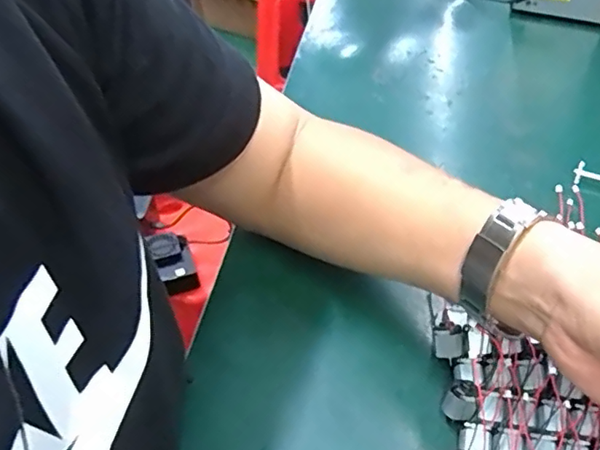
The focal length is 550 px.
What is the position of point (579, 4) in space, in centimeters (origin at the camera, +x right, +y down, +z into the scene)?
(35.4, -27.9, 66.6)

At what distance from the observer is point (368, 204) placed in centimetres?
33.4

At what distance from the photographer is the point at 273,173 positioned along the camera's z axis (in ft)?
1.232

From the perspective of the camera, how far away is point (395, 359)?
36.6cm

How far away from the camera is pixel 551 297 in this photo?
9.03 inches

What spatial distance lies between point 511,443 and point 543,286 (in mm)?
122

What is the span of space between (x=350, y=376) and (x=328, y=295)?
0.068 m

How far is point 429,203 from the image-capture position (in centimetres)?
30.6

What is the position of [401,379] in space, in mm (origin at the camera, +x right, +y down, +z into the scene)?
(69, 104, 356)

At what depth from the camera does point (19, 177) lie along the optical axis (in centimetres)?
23.3

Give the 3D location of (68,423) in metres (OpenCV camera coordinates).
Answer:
(-0.104, 0.093, 0.269)

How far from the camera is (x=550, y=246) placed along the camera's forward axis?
23.7 centimetres

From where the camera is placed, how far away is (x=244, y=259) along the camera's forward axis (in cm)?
43.3

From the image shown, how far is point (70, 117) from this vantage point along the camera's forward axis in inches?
9.58

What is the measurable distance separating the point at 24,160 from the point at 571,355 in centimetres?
23.8

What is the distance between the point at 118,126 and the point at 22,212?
0.069 metres

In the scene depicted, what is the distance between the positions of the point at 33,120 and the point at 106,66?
2.32 inches
